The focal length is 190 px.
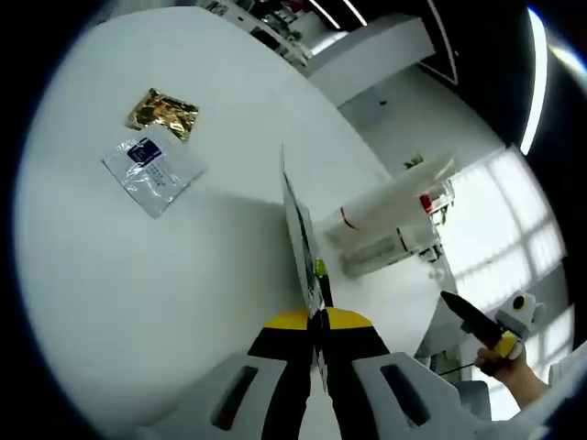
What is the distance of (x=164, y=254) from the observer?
87 millimetres

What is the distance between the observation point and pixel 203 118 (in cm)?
15.1

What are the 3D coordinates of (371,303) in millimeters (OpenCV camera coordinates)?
(83, 112, 256)

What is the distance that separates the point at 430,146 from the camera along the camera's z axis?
2128 millimetres

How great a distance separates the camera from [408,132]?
7.642 ft

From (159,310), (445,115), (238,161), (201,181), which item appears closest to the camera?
(159,310)

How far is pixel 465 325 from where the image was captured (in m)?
0.198

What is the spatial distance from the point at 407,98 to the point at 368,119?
80.5cm

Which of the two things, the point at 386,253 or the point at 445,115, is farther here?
the point at 445,115

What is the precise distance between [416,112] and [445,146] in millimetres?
735

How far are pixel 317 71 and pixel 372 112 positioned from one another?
1192 mm

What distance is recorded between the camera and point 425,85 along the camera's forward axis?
221.0 cm

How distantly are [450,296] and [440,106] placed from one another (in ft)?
10.388

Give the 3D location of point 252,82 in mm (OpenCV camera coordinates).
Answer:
(-114, -273, 280)

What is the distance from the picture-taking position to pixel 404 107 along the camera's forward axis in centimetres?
239.4

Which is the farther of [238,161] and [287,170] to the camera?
[287,170]

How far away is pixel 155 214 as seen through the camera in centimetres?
9.0

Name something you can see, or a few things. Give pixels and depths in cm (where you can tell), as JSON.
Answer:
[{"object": "table", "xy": [138, 275]}, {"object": "bottles", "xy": [385, 220], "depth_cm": 22.6}, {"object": "pouch", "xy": [301, 243]}, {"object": "blue label", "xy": [144, 151]}, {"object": "gold sachet", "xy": [163, 112]}]
